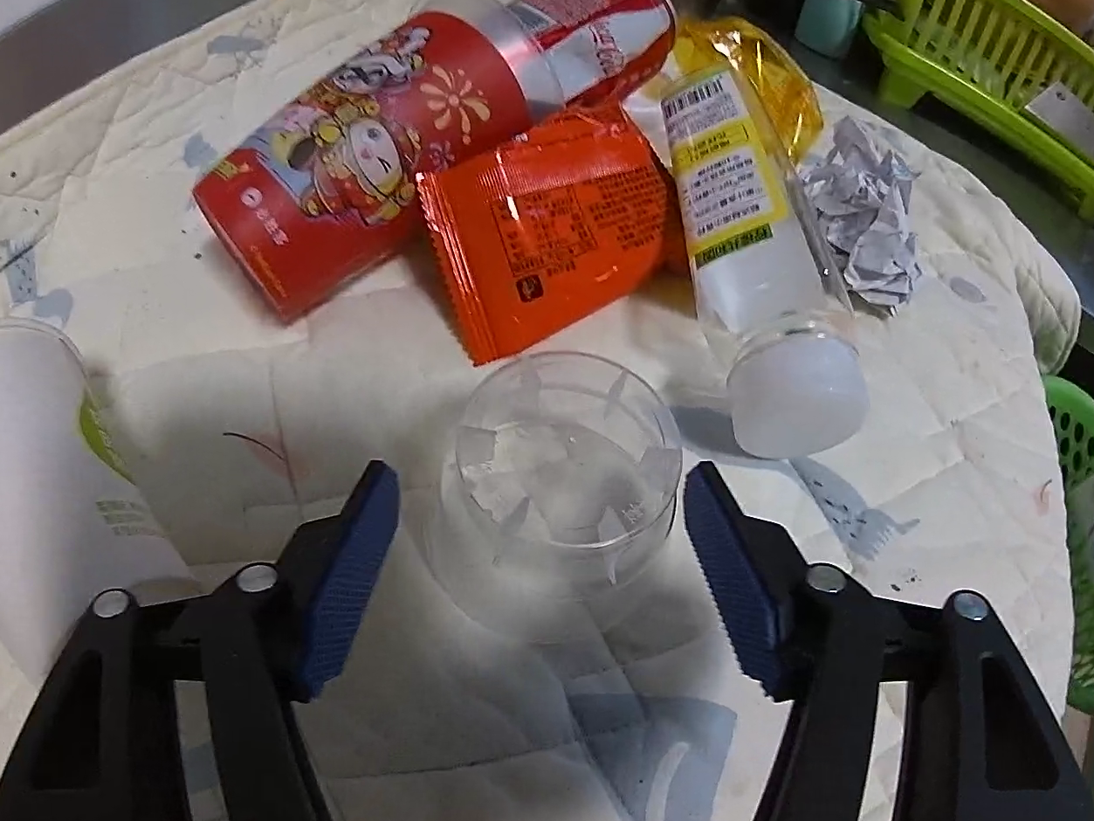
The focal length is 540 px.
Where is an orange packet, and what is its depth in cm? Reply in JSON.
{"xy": [547, 227], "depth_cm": 16.6}
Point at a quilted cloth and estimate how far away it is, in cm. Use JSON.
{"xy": [485, 768], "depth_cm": 9.4}
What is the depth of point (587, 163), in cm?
17.6
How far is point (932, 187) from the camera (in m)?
0.282
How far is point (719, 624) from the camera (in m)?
0.121
